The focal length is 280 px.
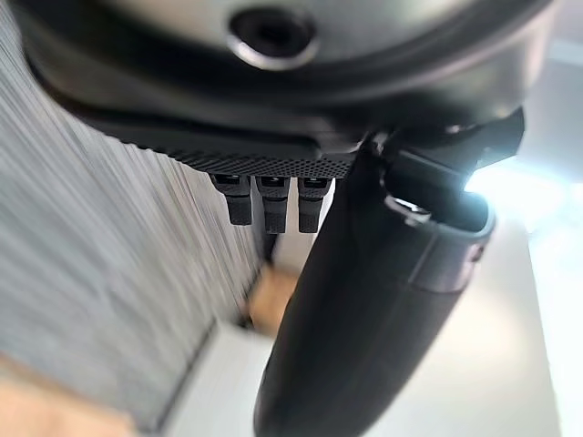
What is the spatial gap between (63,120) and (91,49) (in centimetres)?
82.0

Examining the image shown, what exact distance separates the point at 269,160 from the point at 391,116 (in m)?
0.041

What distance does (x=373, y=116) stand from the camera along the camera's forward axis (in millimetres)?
63

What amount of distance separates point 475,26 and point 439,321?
0.220 feet

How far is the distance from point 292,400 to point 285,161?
8.1cm

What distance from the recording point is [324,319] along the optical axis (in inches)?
3.23

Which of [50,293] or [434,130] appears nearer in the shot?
[434,130]

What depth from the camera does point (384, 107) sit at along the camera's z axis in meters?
0.061

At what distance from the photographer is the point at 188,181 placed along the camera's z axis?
1.125 metres

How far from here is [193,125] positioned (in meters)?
0.067

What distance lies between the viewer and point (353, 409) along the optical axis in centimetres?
9.1

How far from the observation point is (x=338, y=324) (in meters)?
0.080

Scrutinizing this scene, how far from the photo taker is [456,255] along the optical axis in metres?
0.068

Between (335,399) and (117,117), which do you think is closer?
(117,117)

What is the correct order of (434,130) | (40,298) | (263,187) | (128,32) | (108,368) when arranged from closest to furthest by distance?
1. (128,32)
2. (434,130)
3. (263,187)
4. (40,298)
5. (108,368)

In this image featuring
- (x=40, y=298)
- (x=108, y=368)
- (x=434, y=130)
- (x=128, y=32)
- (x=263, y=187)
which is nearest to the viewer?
(x=128, y=32)

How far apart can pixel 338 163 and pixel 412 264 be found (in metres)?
0.049

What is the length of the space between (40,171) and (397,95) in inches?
33.81

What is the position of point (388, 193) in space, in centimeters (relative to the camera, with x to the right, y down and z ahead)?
(2.2, -0.9, 7.1)

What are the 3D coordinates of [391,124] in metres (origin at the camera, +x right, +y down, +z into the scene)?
(0.021, -0.025, 0.066)

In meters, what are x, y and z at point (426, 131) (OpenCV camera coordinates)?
(0.032, -0.026, 0.073)

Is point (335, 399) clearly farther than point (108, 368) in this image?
No

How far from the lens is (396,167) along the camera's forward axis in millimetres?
76
